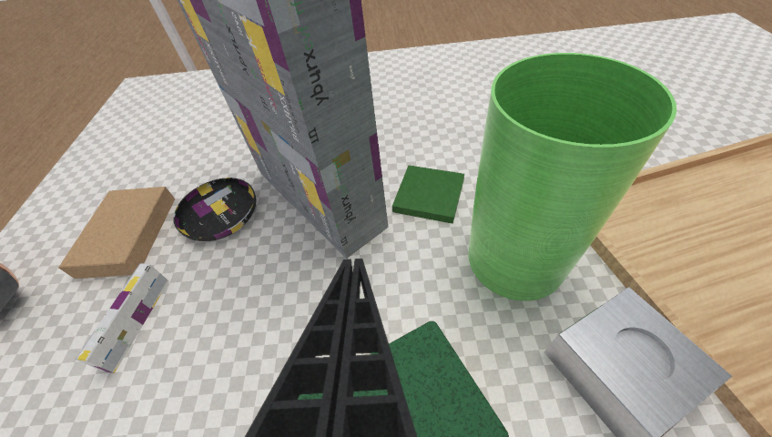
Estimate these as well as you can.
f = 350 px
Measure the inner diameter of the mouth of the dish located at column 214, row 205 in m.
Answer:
0.074 m.
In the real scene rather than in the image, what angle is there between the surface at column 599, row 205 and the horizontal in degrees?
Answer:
89 degrees.
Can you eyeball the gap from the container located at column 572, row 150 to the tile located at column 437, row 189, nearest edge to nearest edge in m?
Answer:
0.022 m.
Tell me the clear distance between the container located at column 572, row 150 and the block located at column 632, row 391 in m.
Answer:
0.027 m.
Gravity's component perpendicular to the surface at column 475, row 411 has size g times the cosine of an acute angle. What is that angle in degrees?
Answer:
0 degrees.
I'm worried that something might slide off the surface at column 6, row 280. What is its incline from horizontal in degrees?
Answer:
72 degrees.
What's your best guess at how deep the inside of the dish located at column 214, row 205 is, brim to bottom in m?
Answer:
0.009 m.
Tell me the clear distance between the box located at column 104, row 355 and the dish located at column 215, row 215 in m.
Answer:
0.039 m.
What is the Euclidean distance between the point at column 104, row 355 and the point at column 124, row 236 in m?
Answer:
0.109 m.
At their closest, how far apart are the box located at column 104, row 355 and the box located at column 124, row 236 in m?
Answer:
0.023 m.
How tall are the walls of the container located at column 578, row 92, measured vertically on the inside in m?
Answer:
0.140 m.
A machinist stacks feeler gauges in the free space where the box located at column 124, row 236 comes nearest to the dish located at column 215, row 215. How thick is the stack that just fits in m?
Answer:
0.016 m.
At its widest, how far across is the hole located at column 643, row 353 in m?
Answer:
0.031 m.
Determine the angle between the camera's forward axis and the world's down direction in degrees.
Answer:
40 degrees.
